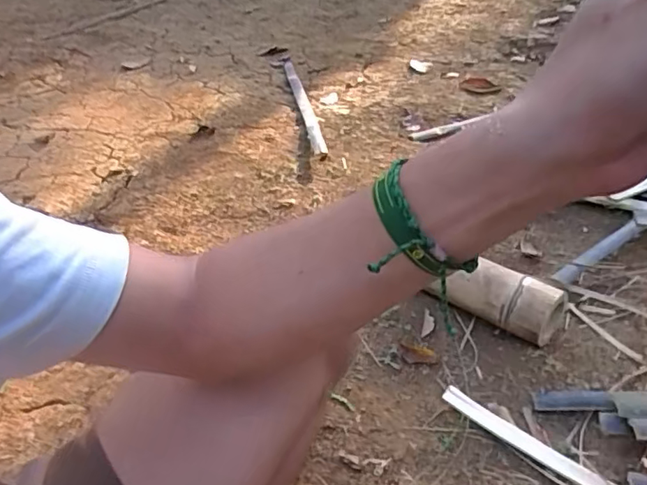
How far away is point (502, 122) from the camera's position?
23.2 cm

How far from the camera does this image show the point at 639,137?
0.217 metres

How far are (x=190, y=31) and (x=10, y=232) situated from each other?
2343 mm

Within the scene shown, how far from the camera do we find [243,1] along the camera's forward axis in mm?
2707

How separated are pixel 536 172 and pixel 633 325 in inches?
32.42

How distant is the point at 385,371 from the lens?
0.896 metres

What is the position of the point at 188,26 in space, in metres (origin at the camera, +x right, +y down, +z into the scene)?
(-0.601, -0.957, 2.428)

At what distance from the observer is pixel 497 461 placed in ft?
2.455

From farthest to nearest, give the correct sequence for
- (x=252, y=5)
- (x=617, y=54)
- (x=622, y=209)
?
(x=252, y=5) → (x=622, y=209) → (x=617, y=54)

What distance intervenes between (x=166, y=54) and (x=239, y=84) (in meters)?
0.501

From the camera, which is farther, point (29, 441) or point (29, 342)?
point (29, 441)

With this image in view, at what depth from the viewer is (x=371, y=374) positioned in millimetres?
891

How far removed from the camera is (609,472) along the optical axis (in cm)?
72.5

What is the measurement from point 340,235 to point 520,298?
0.671 metres

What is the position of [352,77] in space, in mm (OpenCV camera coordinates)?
(99, -561, 1868)

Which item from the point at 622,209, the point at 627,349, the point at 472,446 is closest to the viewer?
the point at 472,446

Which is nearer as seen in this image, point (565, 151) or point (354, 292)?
point (565, 151)

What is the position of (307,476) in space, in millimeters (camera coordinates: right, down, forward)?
(-22, 322, 751)

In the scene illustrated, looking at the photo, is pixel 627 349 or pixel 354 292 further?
pixel 627 349

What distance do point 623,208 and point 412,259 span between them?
1.052m

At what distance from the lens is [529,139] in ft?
0.737

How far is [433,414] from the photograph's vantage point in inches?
32.10

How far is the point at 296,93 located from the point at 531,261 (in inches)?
38.88
